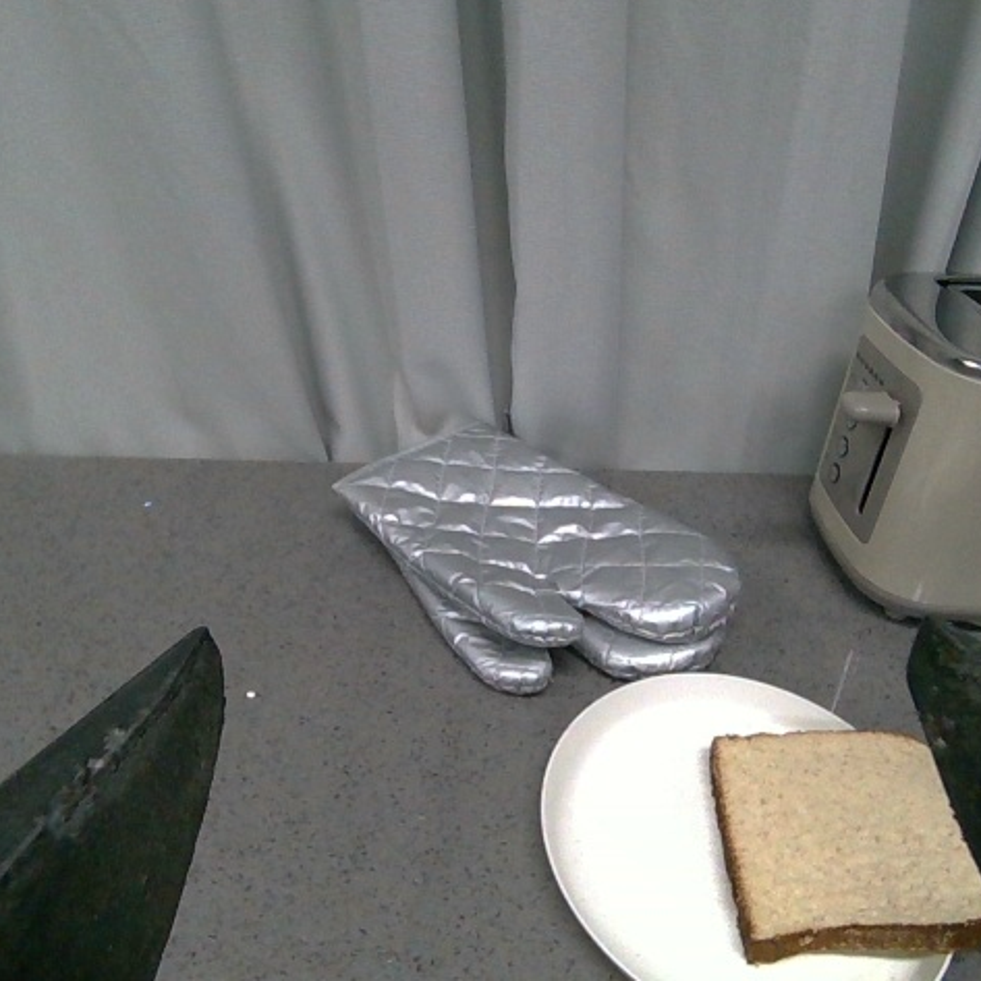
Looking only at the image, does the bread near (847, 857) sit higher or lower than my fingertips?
lower

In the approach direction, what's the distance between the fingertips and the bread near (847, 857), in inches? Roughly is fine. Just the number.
6

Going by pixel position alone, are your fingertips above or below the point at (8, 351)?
below

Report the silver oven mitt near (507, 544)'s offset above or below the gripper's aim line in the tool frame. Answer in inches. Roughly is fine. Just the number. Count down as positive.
9

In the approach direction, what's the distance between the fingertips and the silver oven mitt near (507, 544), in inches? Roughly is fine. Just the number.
15

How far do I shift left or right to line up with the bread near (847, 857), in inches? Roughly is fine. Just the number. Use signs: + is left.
-6

